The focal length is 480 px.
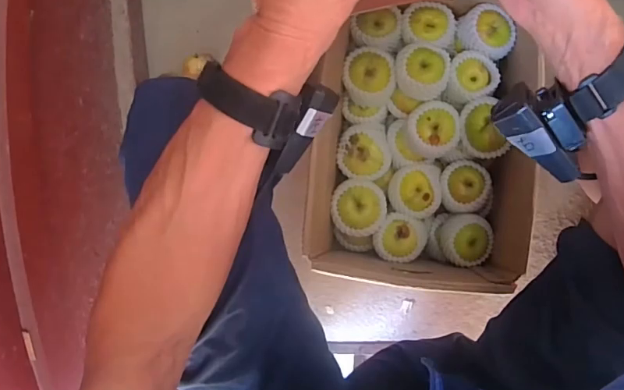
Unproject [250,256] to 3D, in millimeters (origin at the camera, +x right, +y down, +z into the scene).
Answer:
(-47, 47, 362)

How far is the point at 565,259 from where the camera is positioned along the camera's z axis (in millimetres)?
378

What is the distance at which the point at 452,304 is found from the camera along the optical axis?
783 millimetres

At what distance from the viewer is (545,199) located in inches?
29.35

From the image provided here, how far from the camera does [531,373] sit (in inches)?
15.07

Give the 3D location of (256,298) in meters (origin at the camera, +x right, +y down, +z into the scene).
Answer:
(-0.045, 0.083, 0.378)

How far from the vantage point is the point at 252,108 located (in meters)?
0.276

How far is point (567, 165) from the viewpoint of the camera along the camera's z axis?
0.281 metres

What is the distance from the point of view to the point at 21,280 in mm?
447

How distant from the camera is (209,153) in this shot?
0.280 meters

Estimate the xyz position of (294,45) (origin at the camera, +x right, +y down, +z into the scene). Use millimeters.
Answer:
(-10, -87, 268)

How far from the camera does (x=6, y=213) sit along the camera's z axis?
1.492 feet
